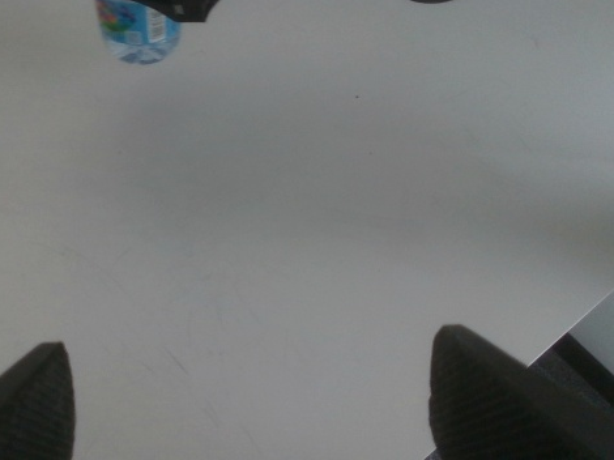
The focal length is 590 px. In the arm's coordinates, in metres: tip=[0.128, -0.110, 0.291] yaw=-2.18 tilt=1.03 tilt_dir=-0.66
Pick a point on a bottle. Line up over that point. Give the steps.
Bottle: pixel (140, 29)
Going straight down, the gripper lands: below the image
Error right in the image ≈ -0.057 m
Error up in the image ≈ 0.312 m
Image right, in the arm's axes = (cos(yaw), sin(yaw)) = (cos(-2.18), sin(-2.18)) = (-0.572, -0.820)
Image up, in the arm's axes = (-sin(yaw), cos(yaw)) = (0.820, -0.572)
Move = error right * image right + error up * image up = -0.057 * (-0.572, -0.820) + 0.312 * (0.820, -0.572) = (0.288, -0.132) m
Goal = tip + move = (0.128, -0.110) + (0.288, -0.132) = (0.416, -0.242) m
Distance to move = sqrt(0.288^2 + (-0.132)^2) = 0.317 m
Lined up before the move (within 0.02 m)? 0.317 >= 0.02, so no
